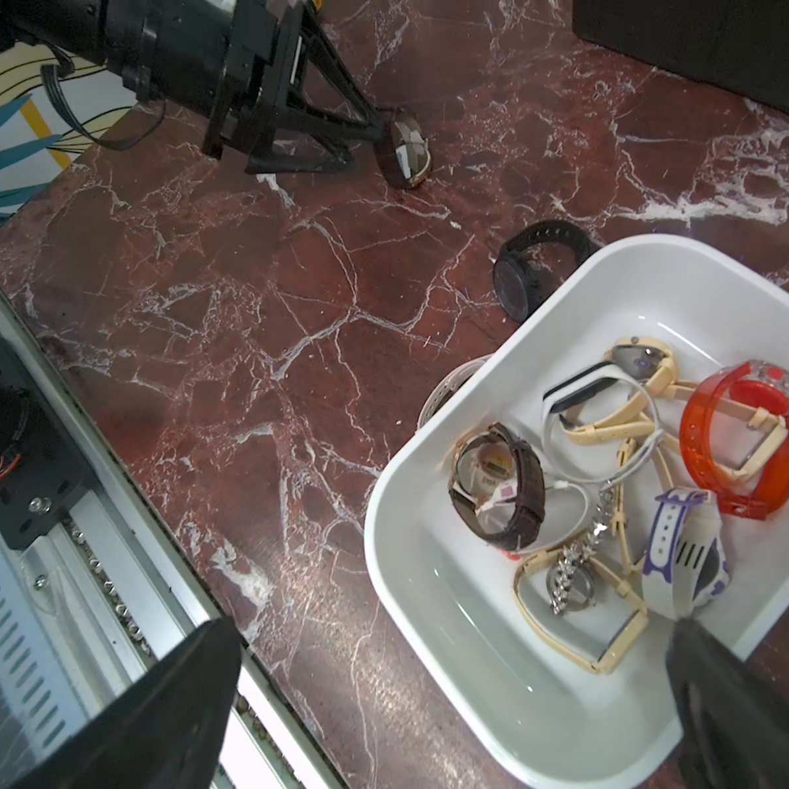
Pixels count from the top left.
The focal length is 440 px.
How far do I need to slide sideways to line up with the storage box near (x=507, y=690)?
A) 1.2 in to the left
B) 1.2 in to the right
B
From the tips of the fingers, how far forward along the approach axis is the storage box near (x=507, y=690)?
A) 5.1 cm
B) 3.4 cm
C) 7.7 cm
C
